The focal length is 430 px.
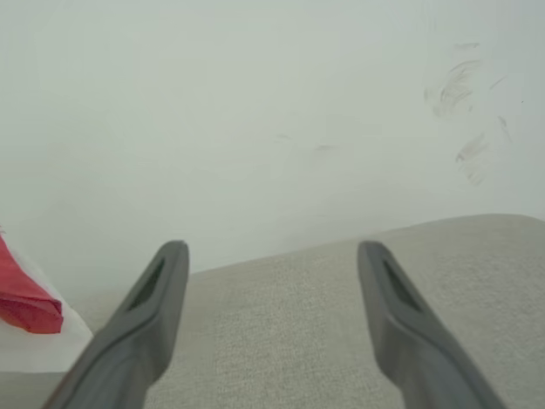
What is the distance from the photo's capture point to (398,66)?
0.572 metres

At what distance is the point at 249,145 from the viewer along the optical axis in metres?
0.590

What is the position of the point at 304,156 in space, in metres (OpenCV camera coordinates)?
(0.045, -0.067, 0.601)

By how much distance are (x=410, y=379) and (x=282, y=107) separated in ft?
1.734

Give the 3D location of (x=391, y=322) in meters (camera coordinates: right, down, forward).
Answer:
(0.023, 0.022, 0.080)

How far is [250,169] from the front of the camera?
23.65 inches

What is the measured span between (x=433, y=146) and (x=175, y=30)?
381 millimetres

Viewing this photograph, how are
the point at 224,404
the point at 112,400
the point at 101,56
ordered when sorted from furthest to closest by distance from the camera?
1. the point at 101,56
2. the point at 224,404
3. the point at 112,400

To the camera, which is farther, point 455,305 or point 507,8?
point 507,8

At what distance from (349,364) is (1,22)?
561 mm

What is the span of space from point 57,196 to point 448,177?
561 mm

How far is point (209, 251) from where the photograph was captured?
2.081ft

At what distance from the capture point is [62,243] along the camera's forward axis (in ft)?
2.010

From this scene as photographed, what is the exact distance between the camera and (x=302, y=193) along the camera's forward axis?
617 millimetres

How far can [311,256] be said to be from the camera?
1.500 ft

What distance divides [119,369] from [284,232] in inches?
22.25

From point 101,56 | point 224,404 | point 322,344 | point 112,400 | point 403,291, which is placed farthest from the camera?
point 101,56

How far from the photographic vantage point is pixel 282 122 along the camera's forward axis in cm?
58.4

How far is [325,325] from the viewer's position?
330mm

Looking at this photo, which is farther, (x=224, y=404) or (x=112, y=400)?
(x=224, y=404)

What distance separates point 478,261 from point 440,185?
267mm

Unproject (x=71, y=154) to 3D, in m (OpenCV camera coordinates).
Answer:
(-0.273, -0.068, 0.575)

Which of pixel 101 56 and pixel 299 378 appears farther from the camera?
pixel 101 56
